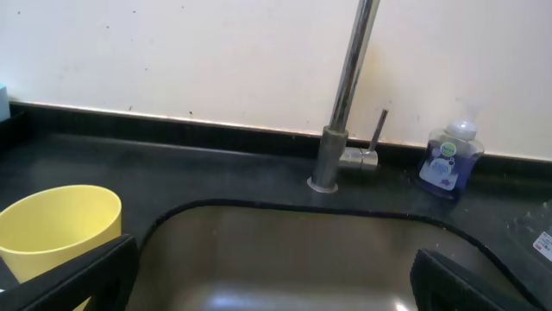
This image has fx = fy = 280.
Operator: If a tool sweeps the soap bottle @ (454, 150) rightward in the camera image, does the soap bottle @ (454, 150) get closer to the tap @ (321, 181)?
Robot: no
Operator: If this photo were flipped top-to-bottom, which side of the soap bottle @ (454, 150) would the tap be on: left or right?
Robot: left
